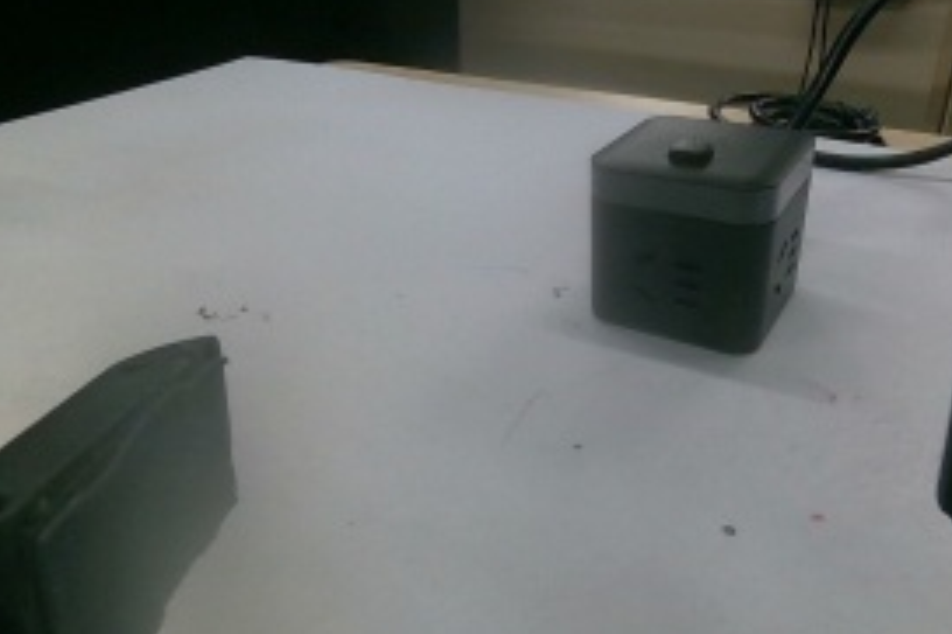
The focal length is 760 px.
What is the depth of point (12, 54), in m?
0.84
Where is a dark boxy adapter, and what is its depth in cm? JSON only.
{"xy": [698, 183], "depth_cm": 21.9}
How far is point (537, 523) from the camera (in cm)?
18.2
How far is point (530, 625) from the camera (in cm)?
15.8
